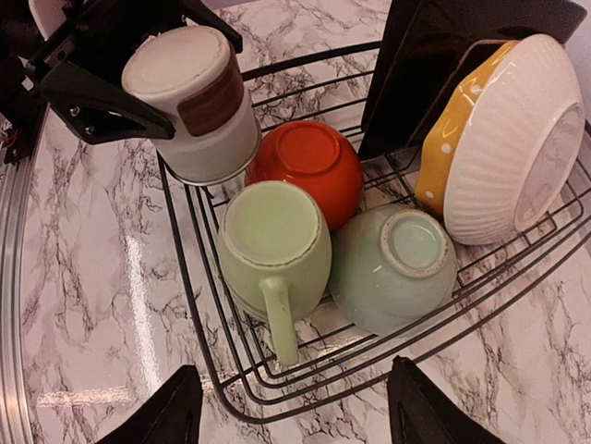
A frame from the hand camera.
### width of the mug at column 273, row 238?
A: 0.072 m
B: 0.040 m
A

### Estimate the real-world distance between the yellow plate at column 440, row 143 and the white bowl at column 522, row 136.
A: 0.060 m
B: 0.116 m
A

